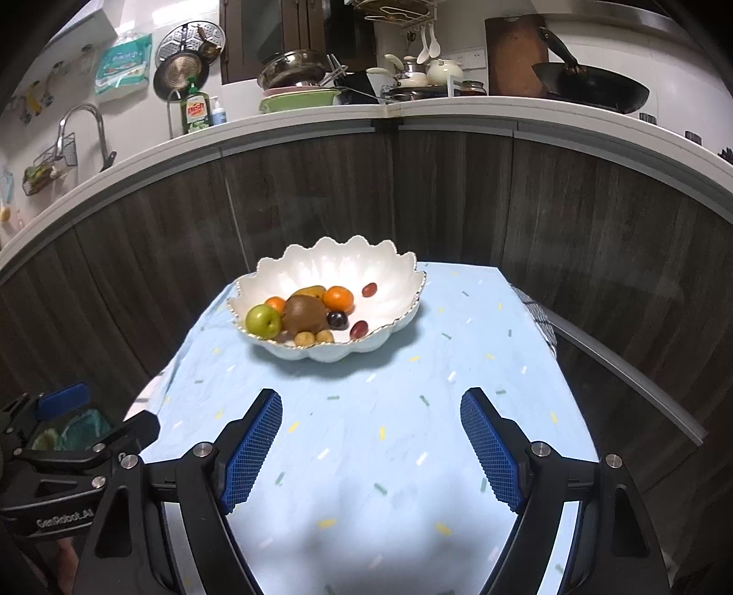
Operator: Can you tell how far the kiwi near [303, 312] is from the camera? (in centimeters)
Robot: 35.5cm
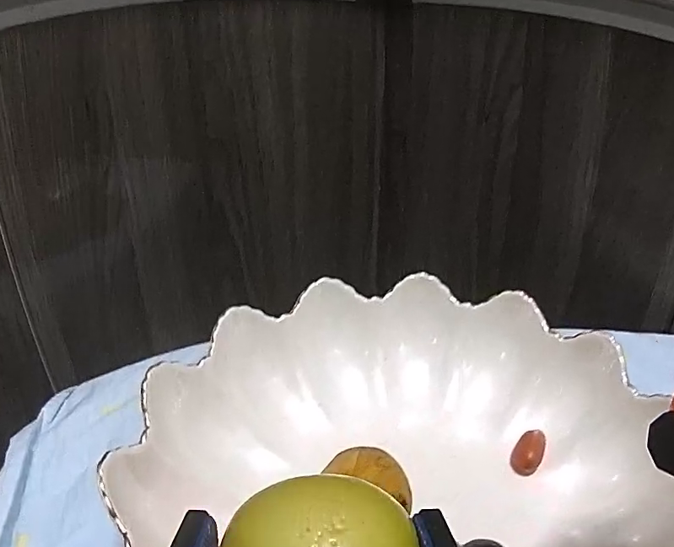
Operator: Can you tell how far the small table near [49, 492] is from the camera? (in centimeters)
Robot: 24.1cm
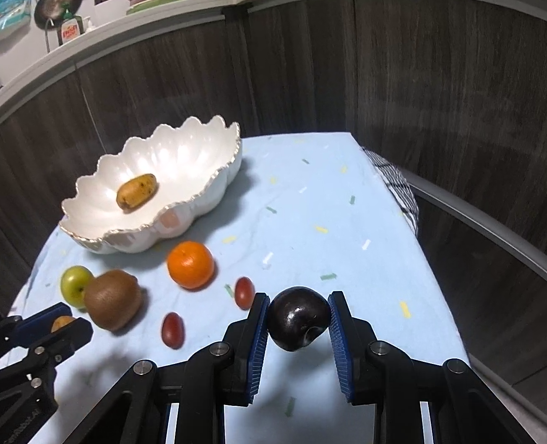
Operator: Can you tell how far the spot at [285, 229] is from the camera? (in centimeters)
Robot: 27.2cm
